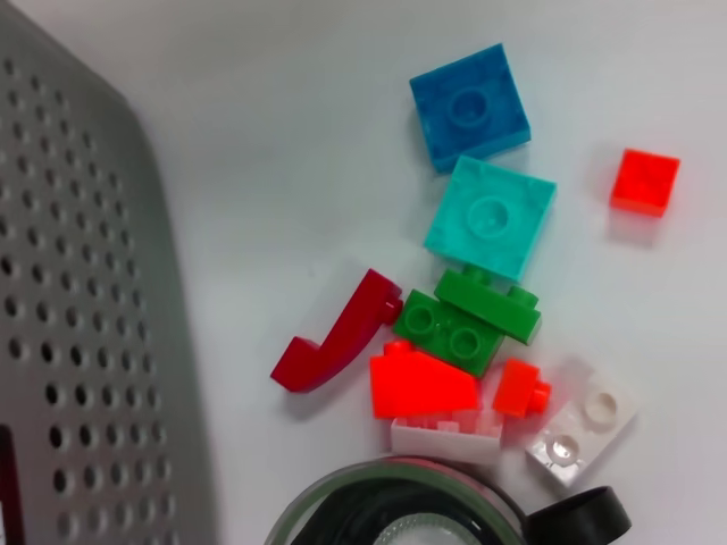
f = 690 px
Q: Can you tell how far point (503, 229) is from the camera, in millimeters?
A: 213
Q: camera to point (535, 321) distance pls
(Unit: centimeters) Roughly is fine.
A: 20
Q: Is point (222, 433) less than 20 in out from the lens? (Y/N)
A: Y
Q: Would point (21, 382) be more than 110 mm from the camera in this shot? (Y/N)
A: Y
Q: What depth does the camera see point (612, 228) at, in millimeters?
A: 213
